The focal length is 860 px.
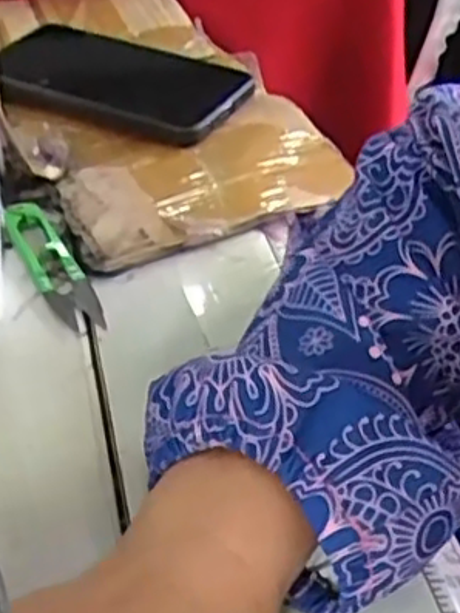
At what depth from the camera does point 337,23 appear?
78.6 cm

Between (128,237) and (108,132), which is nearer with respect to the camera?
(128,237)

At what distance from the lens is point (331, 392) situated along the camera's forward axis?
25.8cm

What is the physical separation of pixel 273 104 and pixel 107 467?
28.0cm

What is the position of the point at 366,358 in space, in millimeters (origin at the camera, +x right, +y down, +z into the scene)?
(45, 17, 283)

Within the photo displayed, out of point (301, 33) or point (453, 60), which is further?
point (453, 60)

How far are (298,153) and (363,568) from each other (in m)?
0.28

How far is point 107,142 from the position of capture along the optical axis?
50.4cm

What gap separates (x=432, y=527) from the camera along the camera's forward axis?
25.7cm

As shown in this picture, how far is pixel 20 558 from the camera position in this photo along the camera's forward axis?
30.0 centimetres

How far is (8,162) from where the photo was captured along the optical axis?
0.49 meters

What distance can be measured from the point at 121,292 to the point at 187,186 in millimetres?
78

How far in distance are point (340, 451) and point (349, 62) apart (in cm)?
63.0

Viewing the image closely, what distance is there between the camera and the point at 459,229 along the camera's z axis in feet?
1.06

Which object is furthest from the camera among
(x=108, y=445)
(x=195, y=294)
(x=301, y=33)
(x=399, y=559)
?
(x=301, y=33)

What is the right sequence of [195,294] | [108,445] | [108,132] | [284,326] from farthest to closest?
1. [108,132]
2. [195,294]
3. [108,445]
4. [284,326]

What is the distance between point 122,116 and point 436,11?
0.58 meters

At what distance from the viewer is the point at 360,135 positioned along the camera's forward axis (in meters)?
0.85

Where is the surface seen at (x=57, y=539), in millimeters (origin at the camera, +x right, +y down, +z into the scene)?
(-62, 84, 306)

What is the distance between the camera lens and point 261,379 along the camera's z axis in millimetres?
262

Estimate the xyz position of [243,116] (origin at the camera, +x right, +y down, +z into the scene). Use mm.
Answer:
(8, -110, 510)

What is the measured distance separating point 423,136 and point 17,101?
0.949 feet
